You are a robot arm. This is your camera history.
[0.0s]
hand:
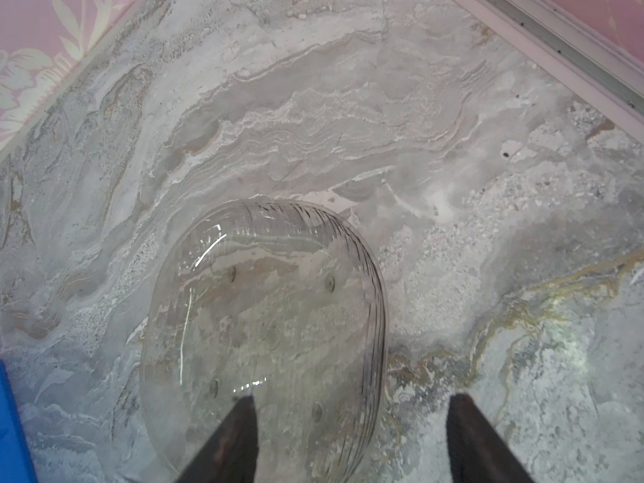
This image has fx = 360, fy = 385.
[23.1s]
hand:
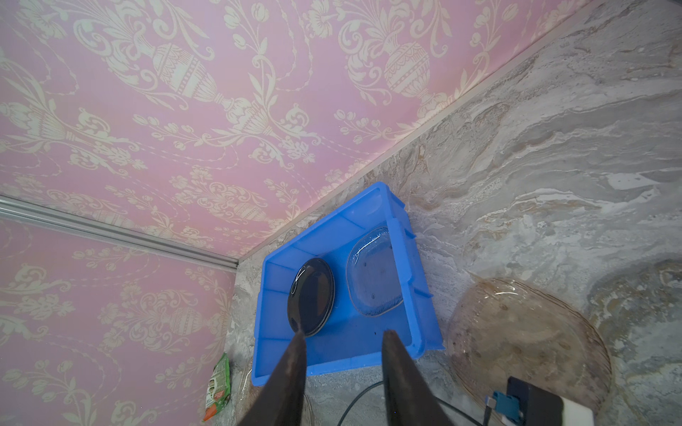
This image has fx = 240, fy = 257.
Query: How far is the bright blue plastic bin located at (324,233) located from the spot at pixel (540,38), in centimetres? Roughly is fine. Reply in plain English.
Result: The real-world distance between the bright blue plastic bin located at (324,233) and the spot at pixel (540,38) is approximately 51 cm.
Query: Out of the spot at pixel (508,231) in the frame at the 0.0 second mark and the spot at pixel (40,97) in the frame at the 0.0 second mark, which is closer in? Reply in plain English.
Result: Between the spot at pixel (508,231) in the frame at the 0.0 second mark and the spot at pixel (40,97) in the frame at the 0.0 second mark, the one that comes first in depth is the spot at pixel (508,231) in the frame at the 0.0 second mark.
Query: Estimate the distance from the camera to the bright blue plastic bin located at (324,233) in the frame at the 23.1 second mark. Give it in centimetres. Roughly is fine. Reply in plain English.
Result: The distance between the lens and the bright blue plastic bin located at (324,233) in the frame at the 23.1 second mark is 50 cm.
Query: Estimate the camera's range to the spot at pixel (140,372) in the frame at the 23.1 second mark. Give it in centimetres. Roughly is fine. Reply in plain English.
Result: From the lens, the spot at pixel (140,372) in the frame at the 23.1 second mark is about 66 cm away.
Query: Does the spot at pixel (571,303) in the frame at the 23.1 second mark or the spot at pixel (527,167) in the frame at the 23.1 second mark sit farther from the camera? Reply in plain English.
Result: Of the spot at pixel (571,303) in the frame at the 23.1 second mark and the spot at pixel (527,167) in the frame at the 23.1 second mark, the more distant from the viewpoint is the spot at pixel (527,167) in the frame at the 23.1 second mark.
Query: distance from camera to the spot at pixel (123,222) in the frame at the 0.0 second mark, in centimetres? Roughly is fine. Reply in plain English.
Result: The distance between the lens and the spot at pixel (123,222) in the frame at the 0.0 second mark is 28 cm.
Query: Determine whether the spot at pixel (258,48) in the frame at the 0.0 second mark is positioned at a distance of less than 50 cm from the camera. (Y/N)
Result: Y
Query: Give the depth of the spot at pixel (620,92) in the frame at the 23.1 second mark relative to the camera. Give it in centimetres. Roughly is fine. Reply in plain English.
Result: The spot at pixel (620,92) in the frame at the 23.1 second mark is at a depth of 30 cm.
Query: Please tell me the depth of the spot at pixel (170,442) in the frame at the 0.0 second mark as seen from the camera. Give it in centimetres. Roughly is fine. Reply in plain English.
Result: Along the camera's viewing axis, the spot at pixel (170,442) in the frame at the 0.0 second mark is 23 cm out.
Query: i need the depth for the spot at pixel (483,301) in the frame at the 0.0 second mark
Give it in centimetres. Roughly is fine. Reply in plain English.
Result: The distance between the lens and the spot at pixel (483,301) in the frame at the 0.0 second mark is 18 cm.
